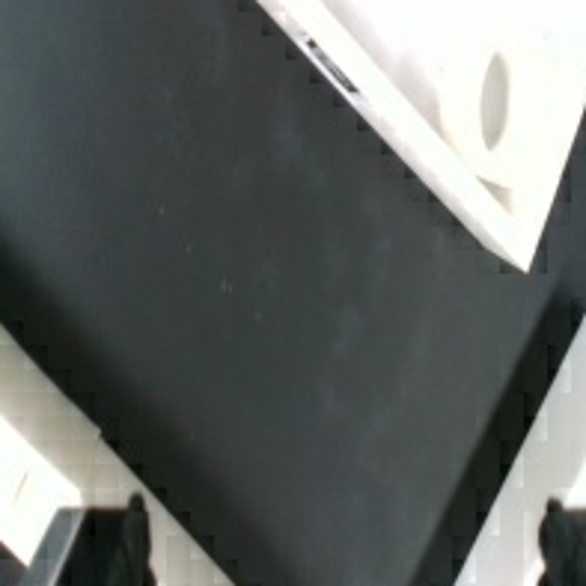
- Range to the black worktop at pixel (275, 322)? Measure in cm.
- ~18.7 cm.
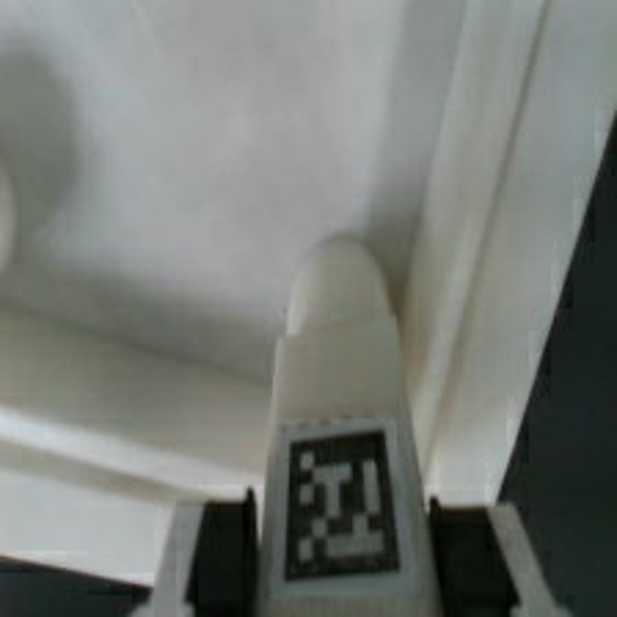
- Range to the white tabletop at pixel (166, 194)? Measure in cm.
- ~12.3 cm.
